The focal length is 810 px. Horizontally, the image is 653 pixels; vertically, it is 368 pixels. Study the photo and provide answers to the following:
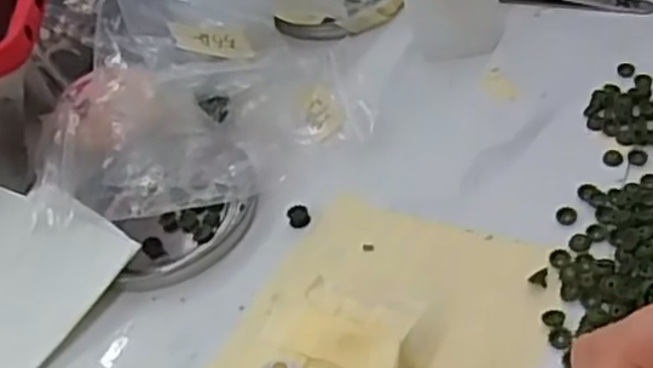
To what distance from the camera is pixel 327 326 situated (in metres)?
0.263

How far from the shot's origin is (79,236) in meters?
0.338

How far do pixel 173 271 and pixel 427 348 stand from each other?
113 millimetres

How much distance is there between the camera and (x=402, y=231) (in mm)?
325

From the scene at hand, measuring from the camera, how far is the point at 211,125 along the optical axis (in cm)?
38.4

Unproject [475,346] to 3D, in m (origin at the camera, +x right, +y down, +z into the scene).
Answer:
(0.053, 0.057, 0.280)

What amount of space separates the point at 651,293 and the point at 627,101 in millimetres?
103

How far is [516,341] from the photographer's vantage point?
0.277 metres

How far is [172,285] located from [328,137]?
9.1cm

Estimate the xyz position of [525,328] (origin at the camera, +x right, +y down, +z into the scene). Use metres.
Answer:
(0.070, 0.051, 0.280)

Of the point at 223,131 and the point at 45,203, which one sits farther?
the point at 223,131

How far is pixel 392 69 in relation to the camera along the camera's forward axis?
39.0 centimetres

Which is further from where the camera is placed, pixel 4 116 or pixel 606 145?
pixel 4 116

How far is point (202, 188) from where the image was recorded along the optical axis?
358 millimetres

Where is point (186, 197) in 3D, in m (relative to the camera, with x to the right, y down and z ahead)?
(-0.056, 0.006, 0.355)

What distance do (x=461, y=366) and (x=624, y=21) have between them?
0.205 meters

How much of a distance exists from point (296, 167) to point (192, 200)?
0.044 meters

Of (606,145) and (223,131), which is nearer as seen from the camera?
(606,145)

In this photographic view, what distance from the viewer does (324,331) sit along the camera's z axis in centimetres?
26.2

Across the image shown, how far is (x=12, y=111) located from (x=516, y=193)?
22.3 cm

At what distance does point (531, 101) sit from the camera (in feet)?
1.173
